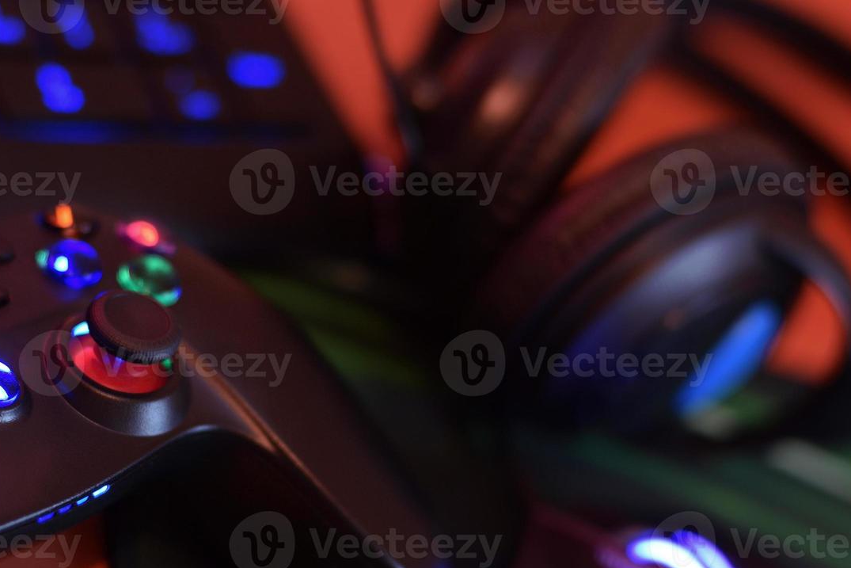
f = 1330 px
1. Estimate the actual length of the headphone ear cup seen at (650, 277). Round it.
~3 in
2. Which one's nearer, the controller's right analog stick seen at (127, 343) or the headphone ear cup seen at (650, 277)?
the controller's right analog stick
